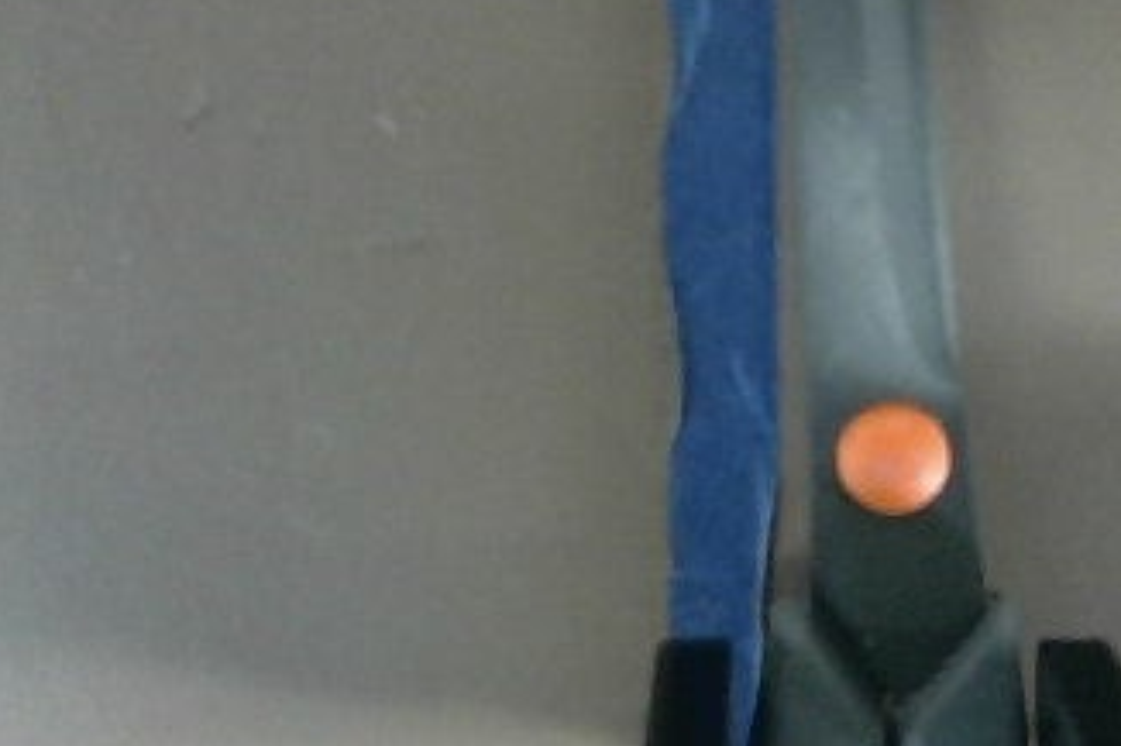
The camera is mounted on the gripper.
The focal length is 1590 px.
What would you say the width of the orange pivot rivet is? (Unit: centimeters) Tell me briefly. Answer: 1.0 centimeters wide.
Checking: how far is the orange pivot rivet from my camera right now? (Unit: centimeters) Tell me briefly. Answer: 14.7 centimeters.
